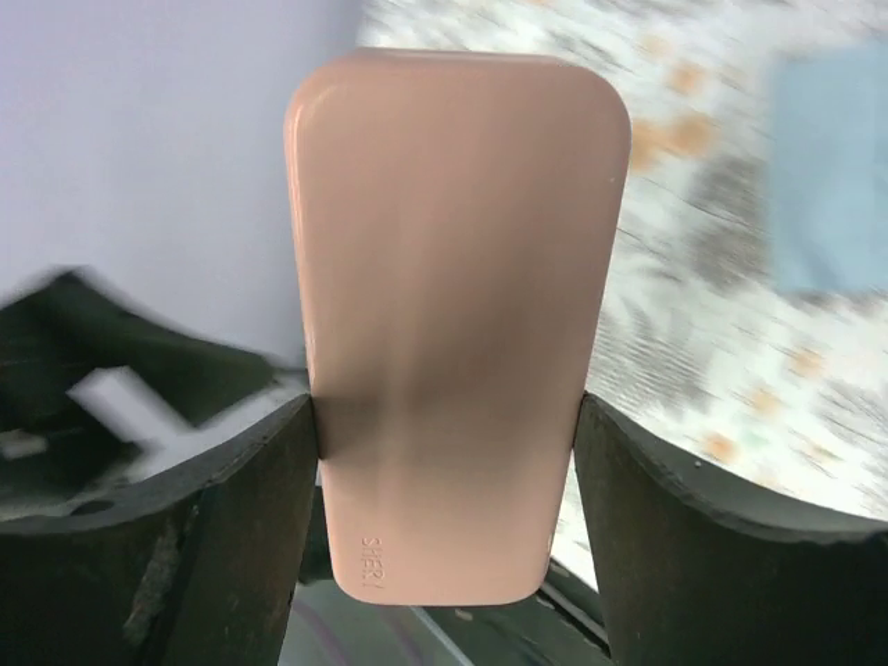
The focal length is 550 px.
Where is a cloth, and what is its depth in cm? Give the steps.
Position in the image: (833, 167)
Opposite edges: (826, 53), (826, 292)
Apparent span = 292 − 53 = 239 px
Physical span ≈ 13.7 cm
Distance from the camera = focal length × physical span ÷ apparent span = 550 × 13.7 ÷ 239 = 31.5 cm
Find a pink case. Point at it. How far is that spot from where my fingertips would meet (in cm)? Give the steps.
Where the fingertips would meet: at (443, 409), depth ≈ 14.9 cm
Pink case: at (458, 319), depth ≈ 12.3 cm
Ahead = object depth − fingertip depth = 12.3 − 14.9 = -2.6 cm
Right of the fingertips ≈ 0.4 cm
Down from the fingertips ≈ -2.4 cm
Distance = √(ahead² + right² + down²) = √((-2.6)² + 0.4² + (-2.4)²) = 3.6 cm
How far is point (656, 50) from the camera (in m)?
0.38
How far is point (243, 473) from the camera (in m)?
0.09
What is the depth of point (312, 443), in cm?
13.6
